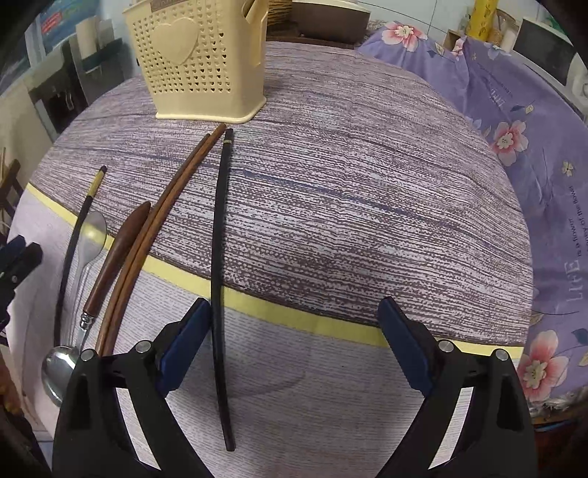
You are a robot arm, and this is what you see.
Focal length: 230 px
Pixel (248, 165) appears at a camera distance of 16.7 cm.
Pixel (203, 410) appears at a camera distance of 8.5 cm.
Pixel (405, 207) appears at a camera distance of 15.5 cm.
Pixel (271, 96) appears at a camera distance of 23.1 cm.
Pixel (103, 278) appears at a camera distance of 10.8 cm.
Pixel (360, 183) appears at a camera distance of 16.4 cm.
